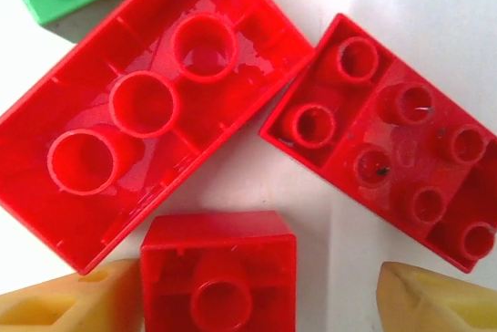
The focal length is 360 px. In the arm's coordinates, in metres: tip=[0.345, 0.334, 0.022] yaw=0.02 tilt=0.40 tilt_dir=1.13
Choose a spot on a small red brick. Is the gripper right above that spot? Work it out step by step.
Small red brick: at (219, 281)
Going straight down, the gripper lands at: (263, 277)
Error right in the image ≈ -0.013 m
Error up in the image ≈ 0.010 m
Image right, in the arm's axes = (cos(yaw), sin(yaw)) = (cos(0.02), sin(0.02)) = (1.000, 0.020)
Image up, in the arm's axes = (-sin(yaw), cos(yaw)) = (-0.020, 1.000)
Move = error right * image right + error up * image up = -0.013 * (1.000, 0.020) + 0.010 * (-0.020, 1.000) = (-0.013, 0.010) m
Goal = tip + move = (0.345, 0.334) + (-0.013, 0.010) = (0.332, 0.344) m
Distance to move = sqrt((-0.013)^2 + 0.010^2) = 0.016 m
Lined up (within 0.02 m)? 0.016 < 0.02, so yes
